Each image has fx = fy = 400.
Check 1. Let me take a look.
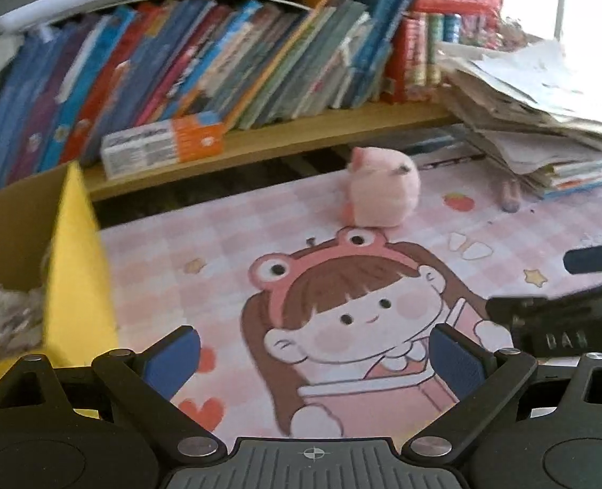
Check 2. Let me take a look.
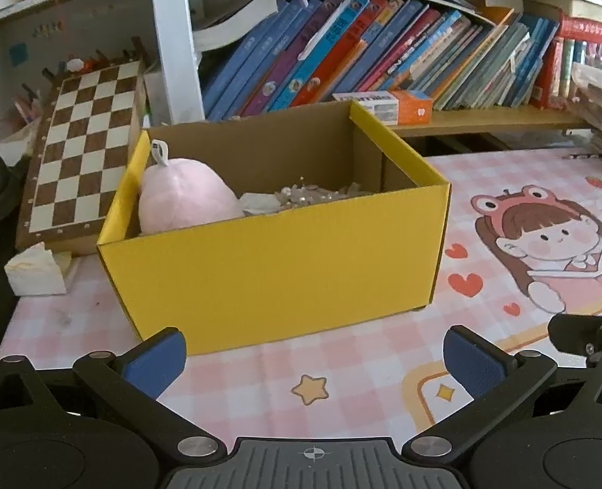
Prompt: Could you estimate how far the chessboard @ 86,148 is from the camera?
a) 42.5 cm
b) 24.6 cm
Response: a) 42.5 cm

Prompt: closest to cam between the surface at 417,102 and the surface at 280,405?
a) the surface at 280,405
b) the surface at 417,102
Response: a) the surface at 280,405

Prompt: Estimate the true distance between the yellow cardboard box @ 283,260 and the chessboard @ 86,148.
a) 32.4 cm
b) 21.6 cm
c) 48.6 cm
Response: a) 32.4 cm

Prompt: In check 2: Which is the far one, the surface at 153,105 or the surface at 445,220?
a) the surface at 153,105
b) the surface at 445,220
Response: a) the surface at 153,105

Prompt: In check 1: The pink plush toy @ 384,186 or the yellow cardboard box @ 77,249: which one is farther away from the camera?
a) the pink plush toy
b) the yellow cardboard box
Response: a) the pink plush toy

